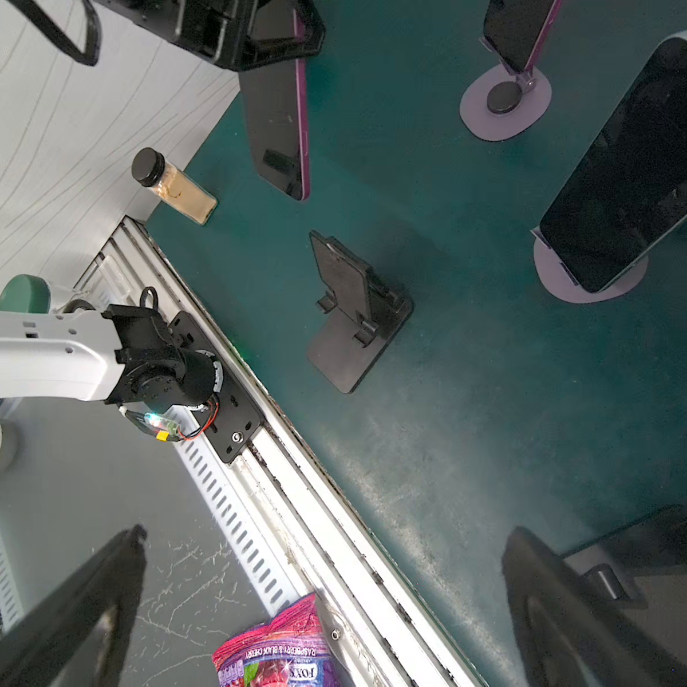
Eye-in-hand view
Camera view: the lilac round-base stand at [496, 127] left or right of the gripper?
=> Right!
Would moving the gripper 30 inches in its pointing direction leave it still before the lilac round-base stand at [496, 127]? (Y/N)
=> N
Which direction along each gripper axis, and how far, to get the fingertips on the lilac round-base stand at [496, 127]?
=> 7.3 inches to the right, 3.5 inches up and 15.5 inches forward
